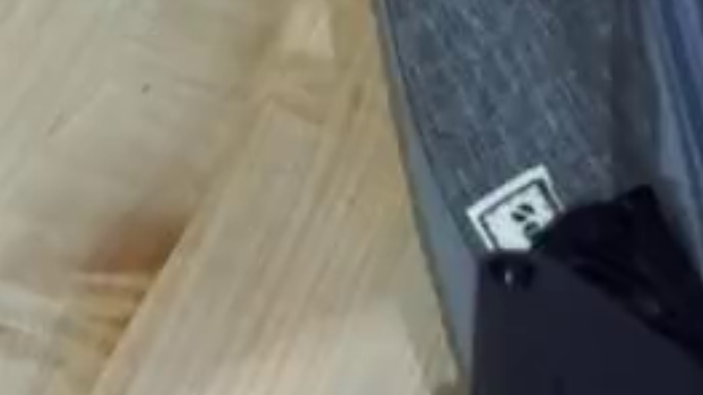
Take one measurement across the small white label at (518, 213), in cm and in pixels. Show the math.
Real size ≈ 1.9 cm
Endpoints: (481, 238), (553, 192)
Apparent size = √((553 − 481)² + (238 − 192)²) = 85 px
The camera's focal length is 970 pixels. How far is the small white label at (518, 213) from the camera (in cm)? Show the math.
Distance = focal length × real size ÷ apparent size = 970 × 1.9 ÷ 85 = 21.7 cm
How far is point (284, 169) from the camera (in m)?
0.264
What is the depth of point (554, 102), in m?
0.217
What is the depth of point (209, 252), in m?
0.252
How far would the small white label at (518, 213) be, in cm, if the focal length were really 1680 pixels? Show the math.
Distance = focal length × real size ÷ apparent size = 1680 × 1.9 ÷ 85 = 37.6 cm
